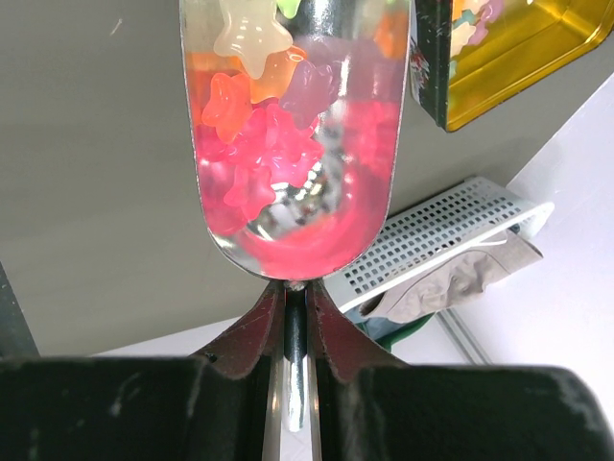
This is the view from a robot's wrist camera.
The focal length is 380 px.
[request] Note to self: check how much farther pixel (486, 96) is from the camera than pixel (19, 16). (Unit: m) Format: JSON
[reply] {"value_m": 0.159}
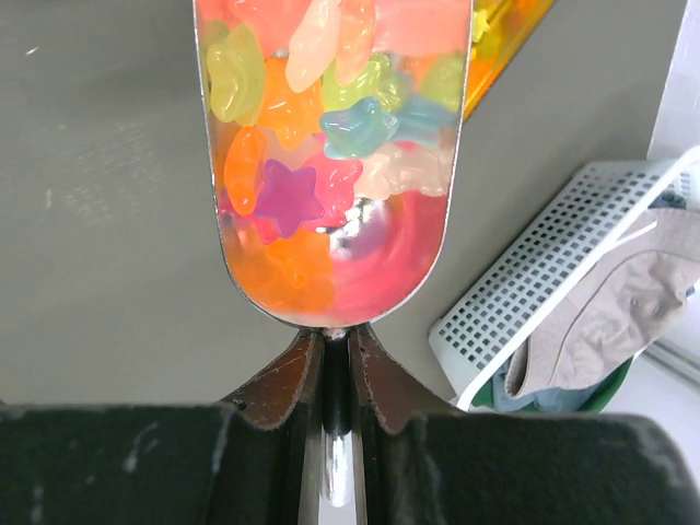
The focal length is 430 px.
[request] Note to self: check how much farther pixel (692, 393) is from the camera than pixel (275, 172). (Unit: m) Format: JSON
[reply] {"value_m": 0.474}
